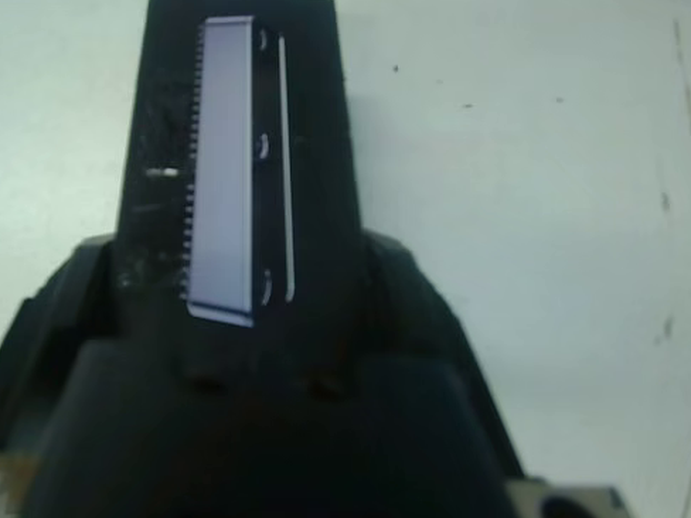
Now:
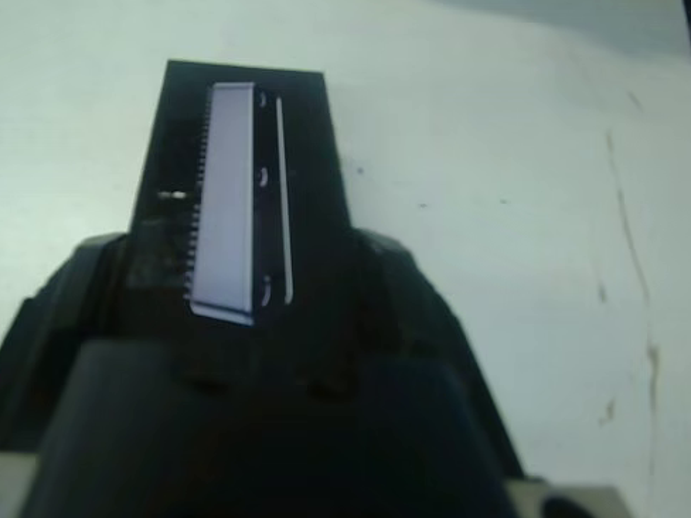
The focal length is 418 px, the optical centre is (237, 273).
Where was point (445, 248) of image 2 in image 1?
[492, 156]
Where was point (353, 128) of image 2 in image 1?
[388, 20]
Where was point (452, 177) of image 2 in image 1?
[502, 74]
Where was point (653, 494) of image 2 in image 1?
out of view
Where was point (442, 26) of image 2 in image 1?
out of view
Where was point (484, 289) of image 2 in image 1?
[535, 200]
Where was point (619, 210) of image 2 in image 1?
[687, 109]
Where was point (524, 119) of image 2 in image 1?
[584, 5]
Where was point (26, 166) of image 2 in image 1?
[27, 82]
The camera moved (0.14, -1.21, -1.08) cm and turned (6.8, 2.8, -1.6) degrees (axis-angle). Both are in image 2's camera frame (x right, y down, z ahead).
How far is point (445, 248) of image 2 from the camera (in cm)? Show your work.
Same point in image 1: (492, 156)
Lens distortion: small
Corrected for the turn = (492, 156) rotated by (-6.8, -2.8, 1.6) degrees = (461, 217)
Shift in y = 217 − 248 = -31 px
Pixels from centre = 217 − 273 = -56 px
Depth = (focal length × move down − pixels from centre × move ahead) / shift = (418 × (-1.21) − (-56) × (-1.08)) / (-31) = (-505.78 − 60.48) / (-31) = -566.26 / (-31) = 18.3 cm
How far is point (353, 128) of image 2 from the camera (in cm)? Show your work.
Same point in image 1: (388, 20)
Lens distortion: small
Corrected for the turn = (388, 20) rotated by (-6.8, -2.8, 1.6) degrees = (363, 90)
Shift in y = 90 − 128 = -38 px
Pixels from centre = 90 − 273 = -183 px
Depth = (focal length × move down − pixels from centre × move ahead) / shift = (418 × (-1.21) − (-183) × (-1.08)) / (-38) = (-505.78 − 197.64) / (-38) = -703.42 / (-38) = 18.5 cm
